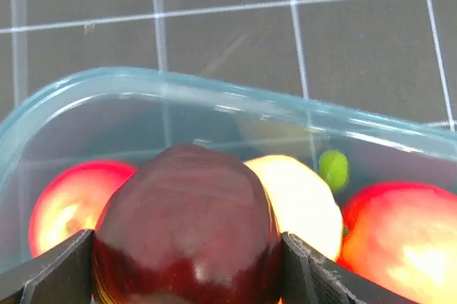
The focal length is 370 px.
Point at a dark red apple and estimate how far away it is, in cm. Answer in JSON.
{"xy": [187, 251], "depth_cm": 11.0}
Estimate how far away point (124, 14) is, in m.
0.287
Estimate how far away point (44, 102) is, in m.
0.194
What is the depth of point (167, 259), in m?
0.110
